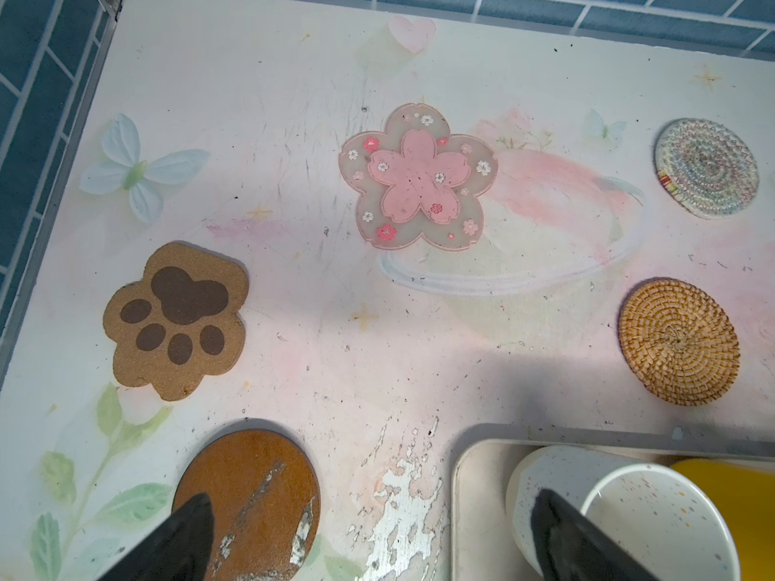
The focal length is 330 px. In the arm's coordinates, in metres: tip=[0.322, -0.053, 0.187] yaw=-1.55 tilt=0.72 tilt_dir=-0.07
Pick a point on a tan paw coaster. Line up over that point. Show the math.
Tan paw coaster: pixel (171, 319)
Going straight down, the gripper lands at: (358, 431)
Error right in the image ≈ -0.159 m
Error up in the image ≈ 0.086 m
Image right, in the arm's axes = (cos(yaw), sin(yaw)) = (cos(-1.55), sin(-1.55)) = (0.021, -1.000)
Image up, in the arm's axes = (-sin(yaw), cos(yaw)) = (1.000, 0.021)
Move = error right × image right + error up × image up = -0.159 × (0.021, -1.000) + 0.086 × (1.000, 0.021) = (0.083, 0.161) m
Target = tip + move = (0.322, -0.053) + (0.083, 0.161) = (0.405, 0.108) m
Distance to move = √(0.083² + 0.161²) = 0.181 m
Lined up before the move (within 0.02 m)? 0.181 ≥ 0.02, so no
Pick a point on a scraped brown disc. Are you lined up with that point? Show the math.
Scraped brown disc: pixel (252, 470)
Going straight down, the gripper lands at: (358, 431)
Error right in the image ≈ -0.081 m
Error up in the image ≈ -0.024 m
Image right, in the arm's axes = (cos(yaw), sin(yaw)) = (cos(-1.55), sin(-1.55)) = (0.021, -1.000)
Image up, in the arm's axes = (-sin(yaw), cos(yaw)) = (1.000, 0.021)
Move = error right × image right + error up × image up = -0.081 × (0.021, -1.000) + (-0.024) × (1.000, 0.021) = (-0.026, 0.080) m
Target = tip + move = (0.322, -0.053) + (-0.026, 0.080) = (0.296, 0.027) m
Distance to move = √((-0.026)² + 0.080²) = 0.084 m
Lined up (within 0.02 m)? 0.084 ≥ 0.02, so no
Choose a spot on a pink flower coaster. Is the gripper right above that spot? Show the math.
Pink flower coaster: pixel (420, 172)
Going straight down, the gripper lands at: (358, 431)
Error right in the image ≈ 0.060 m
Error up in the image ≈ 0.226 m
Image right, in the arm's axes = (cos(yaw), sin(yaw)) = (cos(-1.55), sin(-1.55)) = (0.021, -1.000)
Image up, in the arm's axes = (-sin(yaw), cos(yaw)) = (1.000, 0.021)
Move = error right × image right + error up × image up = 0.060 × (0.021, -1.000) + 0.226 × (1.000, 0.021) = (0.227, -0.055) m
Target = tip + move = (0.322, -0.053) + (0.227, -0.055) = (0.549, -0.108) m
Distance to move = √(0.227² + (-0.055)²) = 0.234 m
Lined up (within 0.02 m)? 0.234 ≥ 0.02, so no
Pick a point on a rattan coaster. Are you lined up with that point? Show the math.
Rattan coaster: pixel (678, 340)
Going straight down, the gripper lands at: (358, 431)
Error right in the image ≈ 0.289 m
Error up in the image ≈ 0.071 m
Image right, in the arm's axes = (cos(yaw), sin(yaw)) = (cos(-1.55), sin(-1.55)) = (0.021, -1.000)
Image up, in the arm's axes = (-sin(yaw), cos(yaw)) = (1.000, 0.021)
Move = error right × image right + error up × image up = 0.289 × (0.021, -1.000) + 0.071 × (1.000, 0.021) = (0.077, -0.288) m
Target = tip + move = (0.322, -0.053) + (0.077, -0.288) = (0.399, -0.341) m
Distance to move = √(0.077² + (-0.288)²) = 0.298 m
Lined up (within 0.02 m)? 0.298 ≥ 0.02, so no
